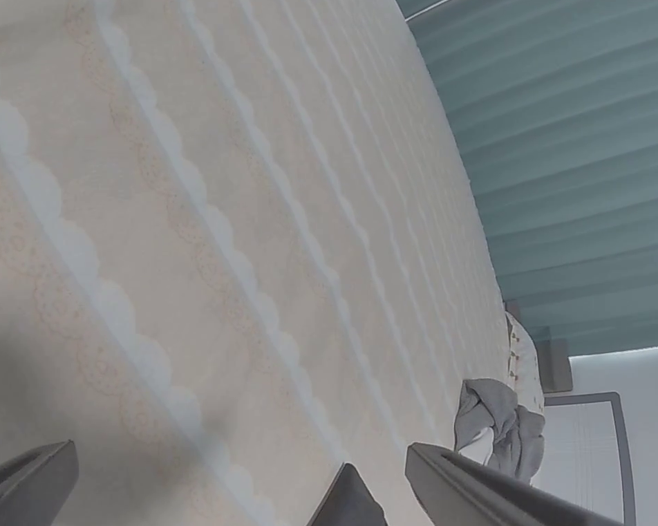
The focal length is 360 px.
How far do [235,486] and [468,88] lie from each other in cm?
159.6

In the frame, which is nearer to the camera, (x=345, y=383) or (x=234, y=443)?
(x=234, y=443)

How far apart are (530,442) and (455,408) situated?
0.16 meters

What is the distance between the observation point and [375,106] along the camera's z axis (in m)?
0.47

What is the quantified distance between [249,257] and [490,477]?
0.541 feet

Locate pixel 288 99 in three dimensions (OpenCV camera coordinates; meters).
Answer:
(-0.029, -0.133, 0.279)

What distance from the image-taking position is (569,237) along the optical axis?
1482mm

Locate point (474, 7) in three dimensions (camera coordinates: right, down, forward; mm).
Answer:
(610, -972, 1224)

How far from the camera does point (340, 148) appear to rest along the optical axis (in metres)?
0.34

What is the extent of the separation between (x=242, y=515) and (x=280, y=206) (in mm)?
190

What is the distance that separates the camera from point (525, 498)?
59 mm

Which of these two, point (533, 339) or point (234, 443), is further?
point (533, 339)

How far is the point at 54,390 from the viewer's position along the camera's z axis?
0.10 m

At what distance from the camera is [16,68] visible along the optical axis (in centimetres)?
10.1

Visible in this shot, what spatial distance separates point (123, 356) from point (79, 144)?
0.09 m

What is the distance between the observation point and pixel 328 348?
25.7 centimetres

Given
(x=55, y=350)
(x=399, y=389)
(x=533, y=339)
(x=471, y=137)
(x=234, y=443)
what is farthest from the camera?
(x=533, y=339)

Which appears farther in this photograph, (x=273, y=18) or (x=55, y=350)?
(x=273, y=18)

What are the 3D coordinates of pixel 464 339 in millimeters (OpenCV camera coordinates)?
(257, 138, 666)

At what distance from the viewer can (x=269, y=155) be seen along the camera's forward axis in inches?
9.48

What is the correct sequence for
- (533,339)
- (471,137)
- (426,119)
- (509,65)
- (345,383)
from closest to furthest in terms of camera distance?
(345,383) < (426,119) < (509,65) < (471,137) < (533,339)

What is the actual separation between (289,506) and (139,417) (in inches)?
4.82

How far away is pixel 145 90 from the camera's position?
16.0cm
